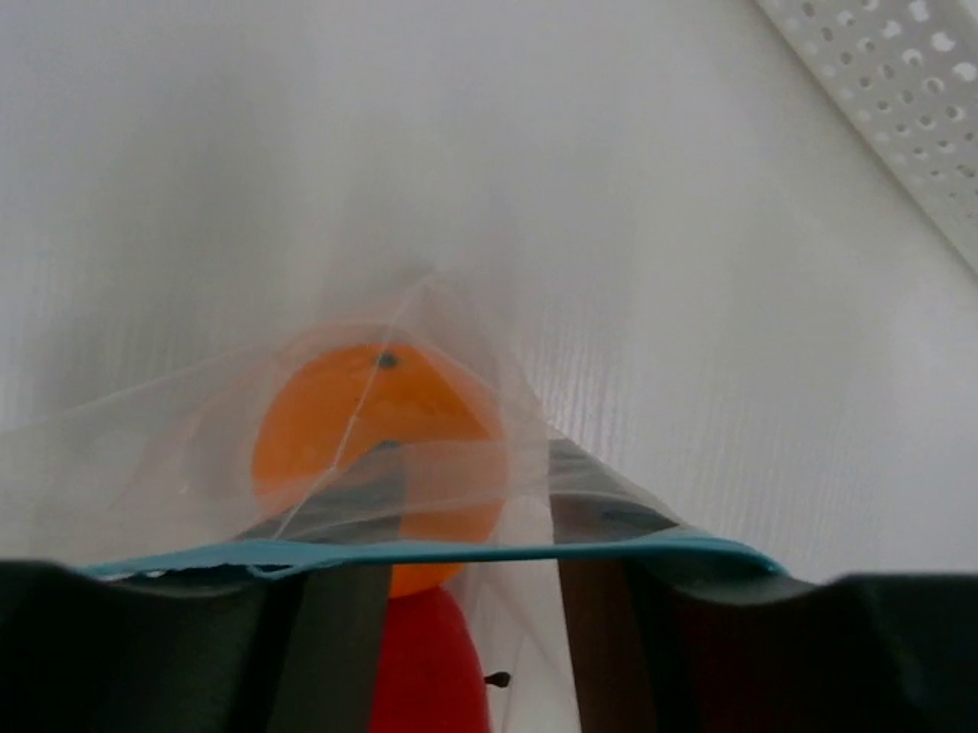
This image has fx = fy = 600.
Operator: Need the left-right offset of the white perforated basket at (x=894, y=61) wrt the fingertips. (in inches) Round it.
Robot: Should be 5 in right.
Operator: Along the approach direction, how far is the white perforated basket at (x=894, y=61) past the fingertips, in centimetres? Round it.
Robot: I'd say 12 cm.
